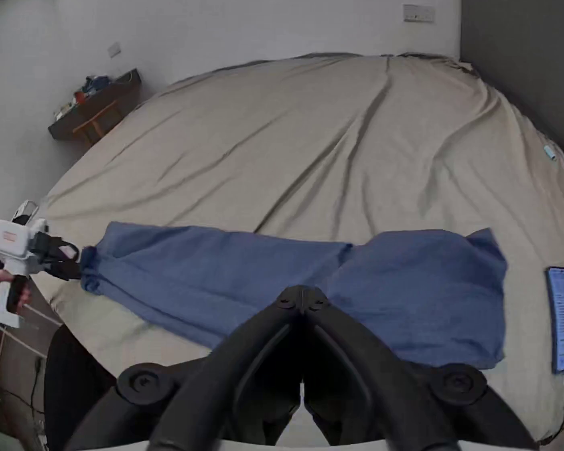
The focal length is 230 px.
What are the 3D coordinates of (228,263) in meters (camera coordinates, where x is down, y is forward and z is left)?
(0.054, 0.316, 0.076)

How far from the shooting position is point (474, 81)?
57.4cm

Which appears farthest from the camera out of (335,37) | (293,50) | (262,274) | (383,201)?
(293,50)

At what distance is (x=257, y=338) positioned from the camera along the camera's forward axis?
0.074m

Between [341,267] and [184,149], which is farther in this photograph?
[184,149]

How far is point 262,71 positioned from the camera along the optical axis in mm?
979

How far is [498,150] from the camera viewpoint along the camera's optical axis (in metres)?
0.331

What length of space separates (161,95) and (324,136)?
1265 mm

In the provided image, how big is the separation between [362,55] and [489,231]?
4.050 ft

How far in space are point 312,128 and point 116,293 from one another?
21.22 inches

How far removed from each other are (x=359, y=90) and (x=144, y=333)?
2.677 ft

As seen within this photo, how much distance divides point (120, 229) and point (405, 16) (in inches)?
58.24

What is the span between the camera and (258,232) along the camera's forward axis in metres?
0.353

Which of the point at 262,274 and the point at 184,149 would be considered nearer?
the point at 262,274

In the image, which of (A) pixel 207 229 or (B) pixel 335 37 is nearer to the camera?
(A) pixel 207 229

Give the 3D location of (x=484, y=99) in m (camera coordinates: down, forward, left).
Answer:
(-0.394, 0.464, -0.664)

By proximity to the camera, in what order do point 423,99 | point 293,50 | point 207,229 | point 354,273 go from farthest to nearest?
point 293,50
point 423,99
point 207,229
point 354,273

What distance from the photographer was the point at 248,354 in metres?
0.066

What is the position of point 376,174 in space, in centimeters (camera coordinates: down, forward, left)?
(-8.8, 37.3, -16.7)

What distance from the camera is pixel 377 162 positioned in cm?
39.3

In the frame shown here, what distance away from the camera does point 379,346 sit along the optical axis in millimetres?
64

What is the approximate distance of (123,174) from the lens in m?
0.588

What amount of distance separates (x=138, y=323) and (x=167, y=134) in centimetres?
63.9
